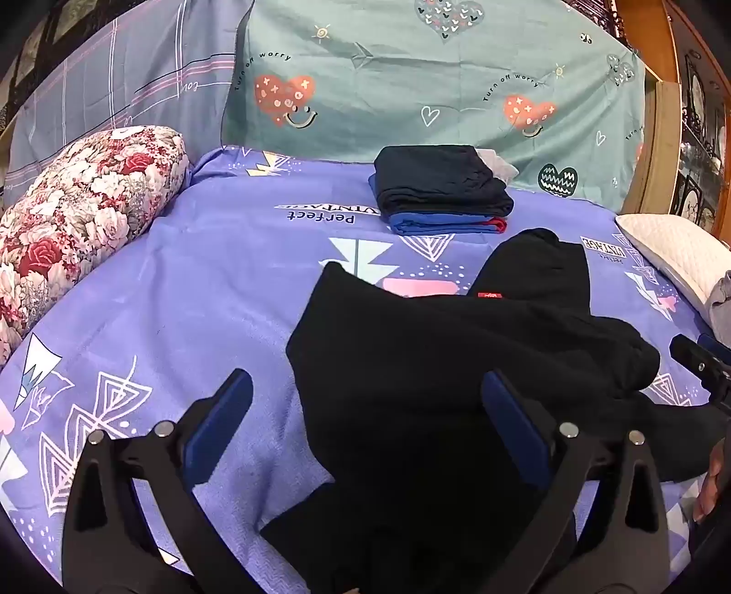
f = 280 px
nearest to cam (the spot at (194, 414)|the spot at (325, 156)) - the spot at (194, 414)
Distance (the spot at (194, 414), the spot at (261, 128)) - 69 cm
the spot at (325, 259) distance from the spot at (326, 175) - 29 cm
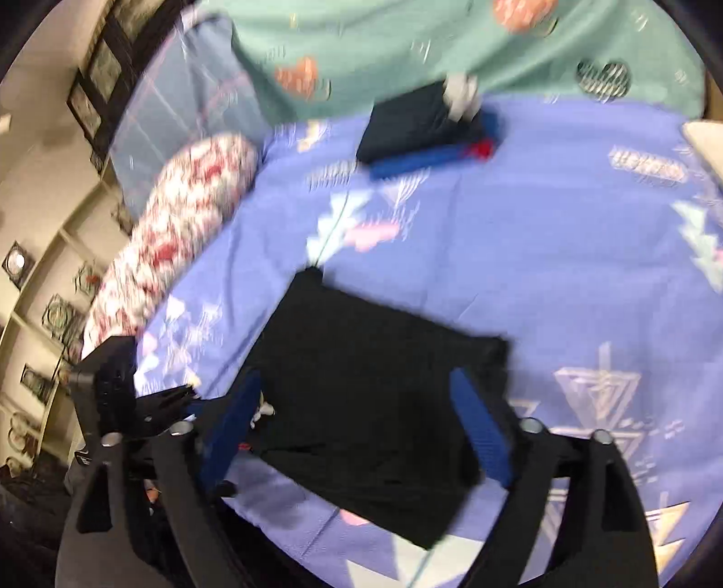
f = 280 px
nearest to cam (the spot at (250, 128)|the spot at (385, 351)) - the spot at (385, 351)
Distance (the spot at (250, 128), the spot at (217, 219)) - 33 cm
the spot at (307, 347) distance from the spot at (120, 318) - 57 cm
